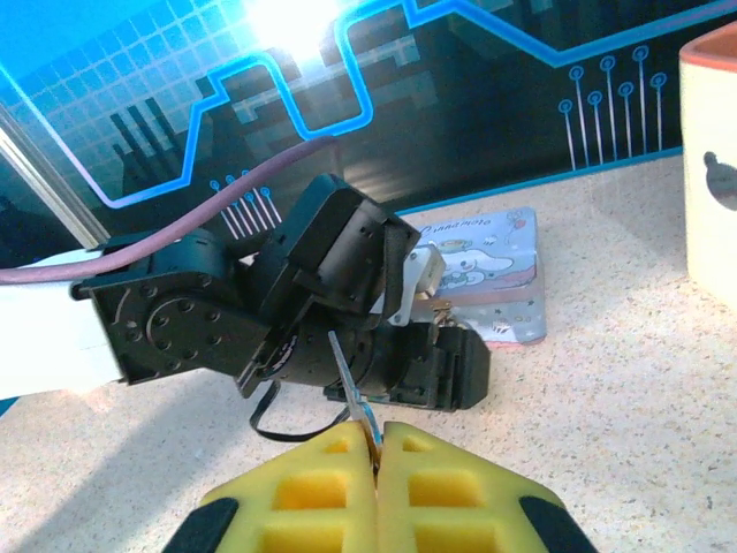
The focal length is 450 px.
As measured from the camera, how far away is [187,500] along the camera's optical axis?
16.95 inches

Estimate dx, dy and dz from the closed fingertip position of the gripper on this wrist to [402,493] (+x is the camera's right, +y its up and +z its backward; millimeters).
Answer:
(3, 4, 28)

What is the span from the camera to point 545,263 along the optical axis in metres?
0.505

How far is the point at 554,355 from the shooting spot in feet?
1.324

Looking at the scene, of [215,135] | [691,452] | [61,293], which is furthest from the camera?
[215,135]

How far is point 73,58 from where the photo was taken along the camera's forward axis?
0.728 metres

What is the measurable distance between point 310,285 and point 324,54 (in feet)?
1.686

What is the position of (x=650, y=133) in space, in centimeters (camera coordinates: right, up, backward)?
(37.8, 20.0, -60.3)

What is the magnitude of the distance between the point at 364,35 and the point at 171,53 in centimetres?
30.8

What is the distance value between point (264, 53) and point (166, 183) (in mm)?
332

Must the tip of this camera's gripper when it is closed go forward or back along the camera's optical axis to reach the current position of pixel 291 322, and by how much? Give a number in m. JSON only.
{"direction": "forward", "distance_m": 0.154}

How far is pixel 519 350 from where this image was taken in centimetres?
42.2

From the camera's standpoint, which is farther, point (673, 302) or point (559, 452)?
point (673, 302)

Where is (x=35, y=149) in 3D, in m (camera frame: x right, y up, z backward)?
(-0.643, 0.253, -0.855)

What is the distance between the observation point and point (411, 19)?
58.6 centimetres

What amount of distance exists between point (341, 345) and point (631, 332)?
0.897 feet

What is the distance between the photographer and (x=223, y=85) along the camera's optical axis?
0.701 metres

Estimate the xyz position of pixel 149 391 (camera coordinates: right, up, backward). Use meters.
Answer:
(-0.298, -0.148, -0.603)

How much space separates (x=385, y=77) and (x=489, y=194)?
0.232m

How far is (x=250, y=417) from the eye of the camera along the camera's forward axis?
0.470 meters

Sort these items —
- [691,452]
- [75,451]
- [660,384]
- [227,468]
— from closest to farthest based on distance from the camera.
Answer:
[691,452]
[660,384]
[227,468]
[75,451]

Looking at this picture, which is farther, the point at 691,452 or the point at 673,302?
the point at 673,302

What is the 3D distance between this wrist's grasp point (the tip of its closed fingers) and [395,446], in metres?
0.014

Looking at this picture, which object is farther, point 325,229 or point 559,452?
point 559,452

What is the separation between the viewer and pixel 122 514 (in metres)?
0.447

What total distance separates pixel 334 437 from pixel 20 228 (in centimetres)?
100.2

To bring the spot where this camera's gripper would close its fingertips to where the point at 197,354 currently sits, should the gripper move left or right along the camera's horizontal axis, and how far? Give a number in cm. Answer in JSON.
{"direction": "left", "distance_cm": 8.7}
